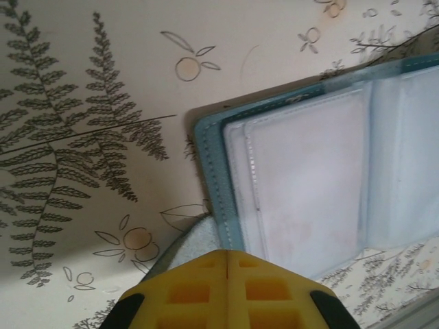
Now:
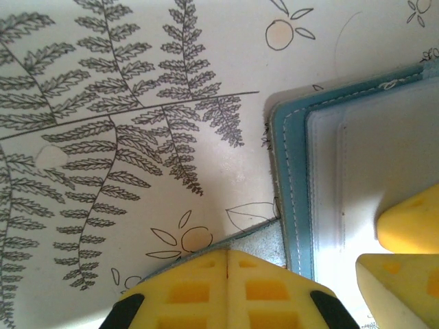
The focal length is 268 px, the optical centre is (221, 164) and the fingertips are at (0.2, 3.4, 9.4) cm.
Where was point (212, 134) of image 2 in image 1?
[139, 151]
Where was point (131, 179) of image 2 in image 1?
[72, 192]
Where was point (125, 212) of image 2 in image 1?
[70, 219]
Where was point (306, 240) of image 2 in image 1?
[235, 230]
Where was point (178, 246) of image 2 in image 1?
[121, 245]
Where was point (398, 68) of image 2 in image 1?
[300, 86]
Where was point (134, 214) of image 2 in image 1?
[79, 220]
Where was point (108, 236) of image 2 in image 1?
[57, 240]
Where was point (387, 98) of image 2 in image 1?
[293, 110]
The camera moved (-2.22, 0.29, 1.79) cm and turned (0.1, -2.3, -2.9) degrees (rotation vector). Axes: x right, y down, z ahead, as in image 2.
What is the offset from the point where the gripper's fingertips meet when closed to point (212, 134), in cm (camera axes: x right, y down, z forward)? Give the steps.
Match in image 1: (139, 151)
Lens distortion: small
With the camera's turn undone = (139, 151) rotated by (-0.1, 2.3, 2.9) degrees = (151, 148)
Disparity in x = 151 - 212 = -61 px
Pixels from centre = 151 - 221 = -70 px
Depth = (focal length × move right - pixels from centre × move ahead) / disparity = (268 × (-2.22) - (-70) × 1.79) / (-61) = (-594.96 - (-125.3)) / (-61) = -469.66 / (-61) = 7.7 cm
Right of the camera = (x - centre x) × depth / focal length = (212 - 221) × 7.7 / 268 = -0.3 cm
Down from the camera = (y - centre y) × depth / focal length = (134 - 164) × 7.7 / 268 = -0.9 cm
Offset = (right, down, depth) - fingertips = (-0.3, -0.9, 7.7) - (0.2, 3.4, 9.4) = (-0.5, -4.3, -1.7) cm
Would the fingertips close on that exact spot? no
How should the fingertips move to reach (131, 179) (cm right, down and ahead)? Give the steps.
Match in image 1: (72, 192)
Lens distortion: small
With the camera's turn undone = (72, 192) rotated by (-0.1, 2.3, 2.9) degrees = (85, 185)
Disparity in x = 85 - 131 = -46 px
Pixels from centre = 85 - 221 = -136 px
Depth = (focal length × move right - pixels from centre × move ahead) / disparity = (268 × (-2.22) - (-136) × 1.79) / (-46) = (-594.96 - (-243.44)) / (-46) = -351.52 / (-46) = 7.6 cm
Right of the camera = (x - centre x) × depth / focal length = (131 - 221) × 7.6 / 268 = -2.6 cm
Down from the camera = (y - centre y) × depth / focal length = (179 - 164) × 7.6 / 268 = 0.4 cm
Offset = (right, down, depth) - fingertips = (-2.6, 0.4, 7.6) - (0.2, 3.4, 9.4) = (-2.8, -3.0, -1.8) cm
Would the fingertips close on that exact spot? no
